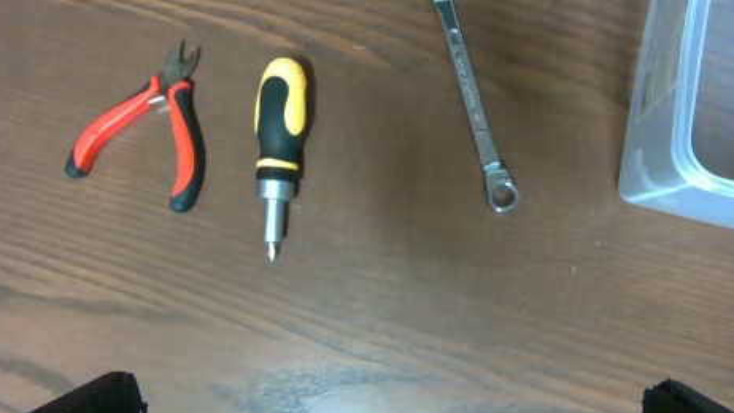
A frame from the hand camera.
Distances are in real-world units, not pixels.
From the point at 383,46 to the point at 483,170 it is 10.3 centimetres.
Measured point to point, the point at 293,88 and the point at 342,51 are 5.2 centimetres apart.
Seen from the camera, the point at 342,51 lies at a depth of 33.8 centimetres.
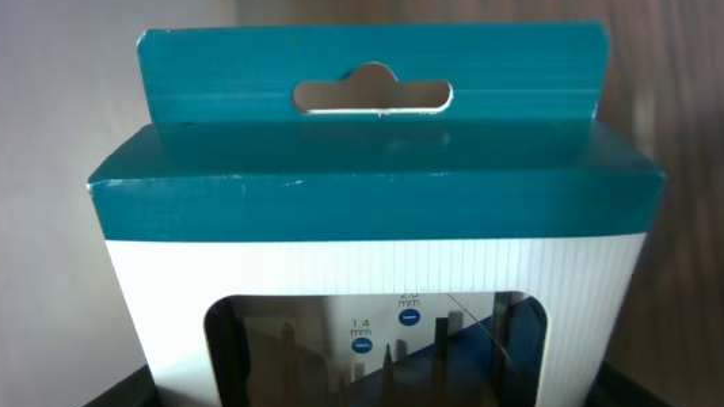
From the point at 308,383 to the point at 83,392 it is 12.2 centimetres.
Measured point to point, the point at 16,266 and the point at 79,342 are 3.5 centimetres apart.
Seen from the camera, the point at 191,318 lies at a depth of 6.4 centimetres.
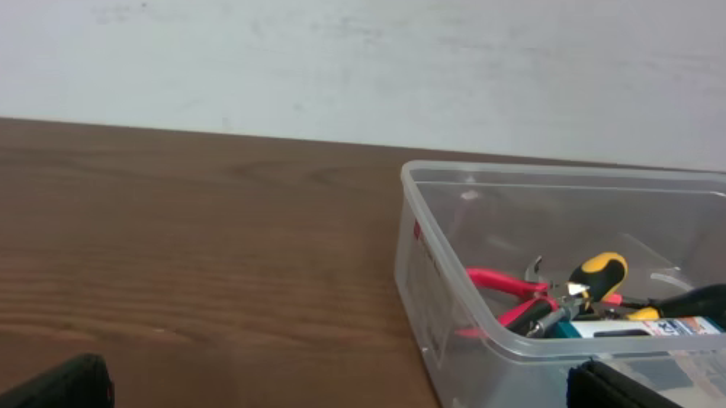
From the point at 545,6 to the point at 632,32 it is 12.6 centimetres.
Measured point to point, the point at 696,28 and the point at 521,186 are 42.1 centimetres apart.
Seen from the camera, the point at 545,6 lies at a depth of 57.2 centimetres.
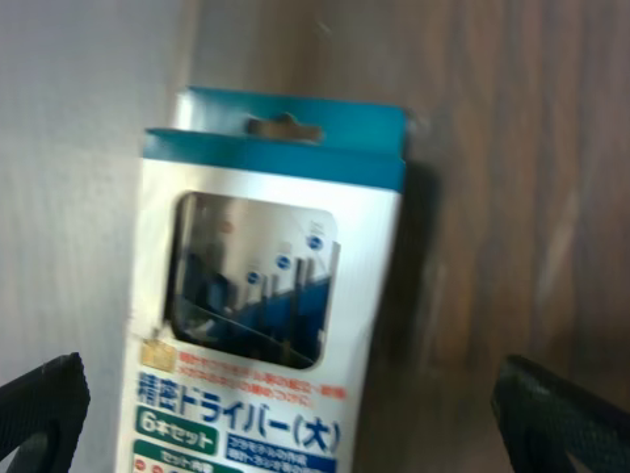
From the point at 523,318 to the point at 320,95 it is 9.7 centimetres.
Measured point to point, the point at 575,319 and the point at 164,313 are 12.5 centimetres apart.
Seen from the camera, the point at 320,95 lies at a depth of 14.1 centimetres.
